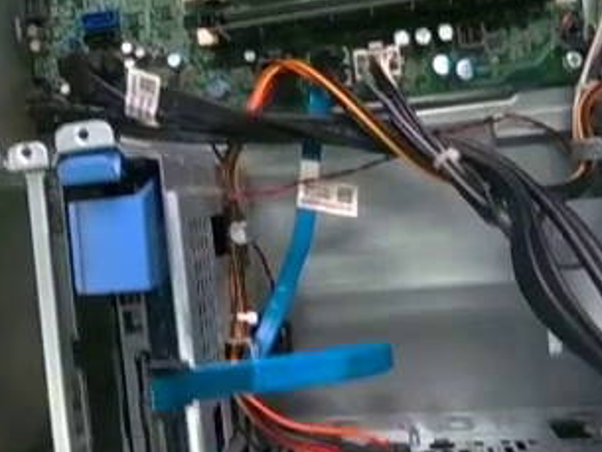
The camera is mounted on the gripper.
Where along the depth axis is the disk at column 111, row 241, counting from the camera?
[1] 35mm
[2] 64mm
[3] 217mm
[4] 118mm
3
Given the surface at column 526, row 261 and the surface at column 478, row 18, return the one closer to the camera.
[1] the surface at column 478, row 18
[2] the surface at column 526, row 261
2
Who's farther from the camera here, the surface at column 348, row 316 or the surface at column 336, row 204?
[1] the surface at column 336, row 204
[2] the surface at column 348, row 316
2
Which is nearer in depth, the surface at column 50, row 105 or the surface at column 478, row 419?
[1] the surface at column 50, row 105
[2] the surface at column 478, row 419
1
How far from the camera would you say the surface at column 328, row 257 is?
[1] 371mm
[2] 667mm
1
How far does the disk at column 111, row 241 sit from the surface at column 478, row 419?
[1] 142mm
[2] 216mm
2
